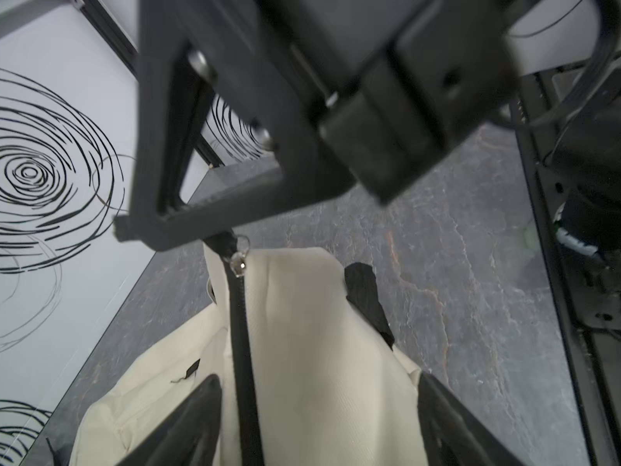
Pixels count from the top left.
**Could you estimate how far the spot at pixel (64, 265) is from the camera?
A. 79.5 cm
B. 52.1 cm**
B

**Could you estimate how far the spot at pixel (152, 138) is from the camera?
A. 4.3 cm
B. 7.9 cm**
B

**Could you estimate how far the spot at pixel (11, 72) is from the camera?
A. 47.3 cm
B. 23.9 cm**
A

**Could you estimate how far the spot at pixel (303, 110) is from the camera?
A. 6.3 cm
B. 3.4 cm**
A

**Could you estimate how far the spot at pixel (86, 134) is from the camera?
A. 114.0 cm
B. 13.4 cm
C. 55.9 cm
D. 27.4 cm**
C

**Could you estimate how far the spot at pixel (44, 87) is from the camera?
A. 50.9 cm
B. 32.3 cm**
A

